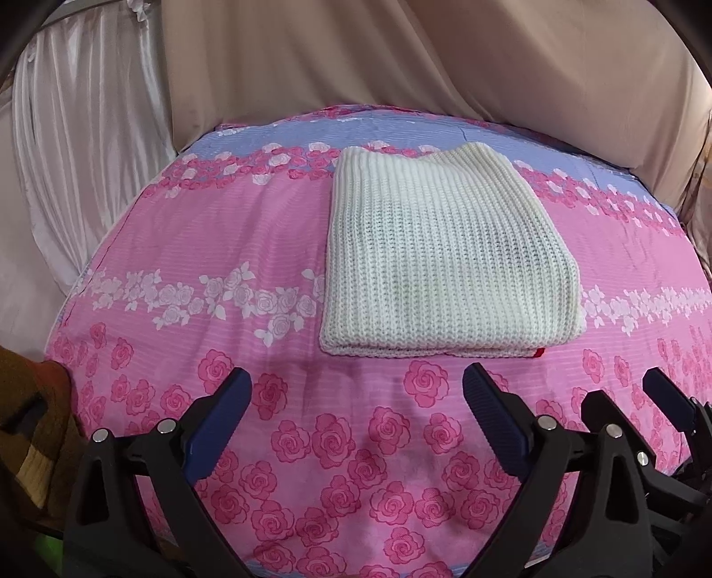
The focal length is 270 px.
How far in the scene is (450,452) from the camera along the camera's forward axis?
16.0 cm

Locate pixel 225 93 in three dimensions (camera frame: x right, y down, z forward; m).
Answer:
(-0.285, -0.439, 0.432)

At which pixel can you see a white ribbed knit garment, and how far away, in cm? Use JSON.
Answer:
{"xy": [440, 262], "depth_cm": 19.5}

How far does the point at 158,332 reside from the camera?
0.656 feet

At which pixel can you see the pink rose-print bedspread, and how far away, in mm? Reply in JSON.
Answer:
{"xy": [311, 422], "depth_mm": 178}

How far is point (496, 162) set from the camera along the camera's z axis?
0.236 metres

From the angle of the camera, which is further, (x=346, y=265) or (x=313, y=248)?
(x=313, y=248)

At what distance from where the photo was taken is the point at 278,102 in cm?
48.3

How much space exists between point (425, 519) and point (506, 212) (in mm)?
242

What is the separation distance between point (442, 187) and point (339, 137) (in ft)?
0.919

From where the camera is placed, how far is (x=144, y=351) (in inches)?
7.50

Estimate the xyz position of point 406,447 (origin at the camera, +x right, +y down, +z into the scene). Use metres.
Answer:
(0.035, 0.105, 0.165)

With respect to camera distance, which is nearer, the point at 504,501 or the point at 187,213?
the point at 504,501

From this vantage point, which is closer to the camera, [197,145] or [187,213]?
[187,213]

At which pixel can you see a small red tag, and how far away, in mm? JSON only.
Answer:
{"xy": [539, 353], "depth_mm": 187}

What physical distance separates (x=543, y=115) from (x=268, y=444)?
2.584 feet

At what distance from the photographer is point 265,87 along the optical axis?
0.446 metres

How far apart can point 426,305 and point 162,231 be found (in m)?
0.322

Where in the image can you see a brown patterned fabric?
[26, 426]

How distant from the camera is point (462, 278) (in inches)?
7.39

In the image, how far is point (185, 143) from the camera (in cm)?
43.2
